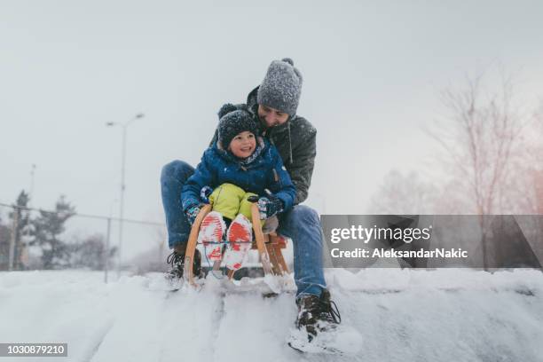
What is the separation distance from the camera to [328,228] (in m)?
7.40

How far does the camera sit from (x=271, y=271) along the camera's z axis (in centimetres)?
212

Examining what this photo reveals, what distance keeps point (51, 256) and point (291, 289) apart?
7.78 m

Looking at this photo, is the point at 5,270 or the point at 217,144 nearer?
the point at 217,144

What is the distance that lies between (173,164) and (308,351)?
1.42m

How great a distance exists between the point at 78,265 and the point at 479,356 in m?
9.19

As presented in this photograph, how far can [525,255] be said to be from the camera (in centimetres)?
747

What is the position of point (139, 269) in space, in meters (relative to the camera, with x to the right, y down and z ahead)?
(-4.12, 2.76, 12.42)

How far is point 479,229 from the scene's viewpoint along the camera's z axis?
943cm

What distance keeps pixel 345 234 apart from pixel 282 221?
4.13 metres

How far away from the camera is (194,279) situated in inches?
91.1

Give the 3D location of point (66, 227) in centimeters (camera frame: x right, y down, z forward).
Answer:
(-438, 100, 851)

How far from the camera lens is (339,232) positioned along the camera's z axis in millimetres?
6270

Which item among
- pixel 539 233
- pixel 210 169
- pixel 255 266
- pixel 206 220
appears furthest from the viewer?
pixel 539 233

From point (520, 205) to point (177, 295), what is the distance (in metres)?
14.9

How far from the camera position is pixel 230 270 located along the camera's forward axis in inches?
92.2

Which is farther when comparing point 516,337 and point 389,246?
point 389,246

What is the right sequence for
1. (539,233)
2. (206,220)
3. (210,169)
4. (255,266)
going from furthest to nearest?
(539,233) > (255,266) > (210,169) > (206,220)

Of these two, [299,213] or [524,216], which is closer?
[299,213]

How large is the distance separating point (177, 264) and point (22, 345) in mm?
855

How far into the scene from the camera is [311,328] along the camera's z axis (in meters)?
1.80

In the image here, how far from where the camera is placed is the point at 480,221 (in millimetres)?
9070

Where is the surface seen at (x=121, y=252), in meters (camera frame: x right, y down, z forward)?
(-3.81, 1.81, 10.06)
